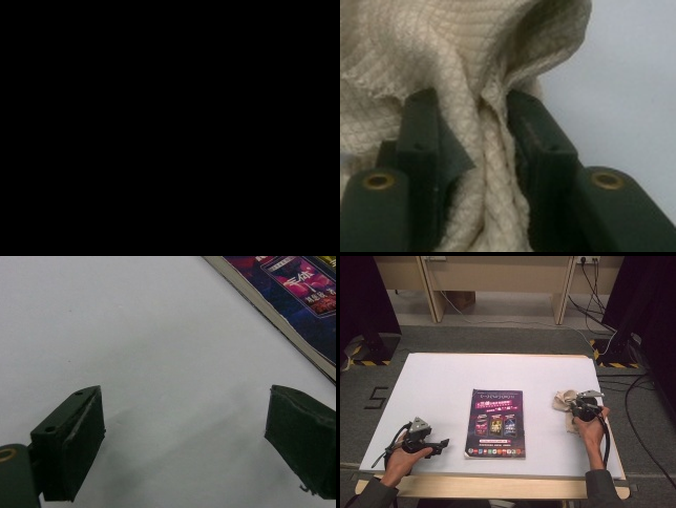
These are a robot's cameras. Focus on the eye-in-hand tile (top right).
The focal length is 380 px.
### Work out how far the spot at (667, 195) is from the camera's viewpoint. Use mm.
145 millimetres

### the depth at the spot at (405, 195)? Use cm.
6.2 centimetres

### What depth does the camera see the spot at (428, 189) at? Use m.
0.070 metres

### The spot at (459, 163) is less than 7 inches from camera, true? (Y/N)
Y

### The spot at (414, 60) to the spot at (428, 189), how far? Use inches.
1.3 inches

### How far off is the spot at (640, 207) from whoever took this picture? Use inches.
2.6 inches

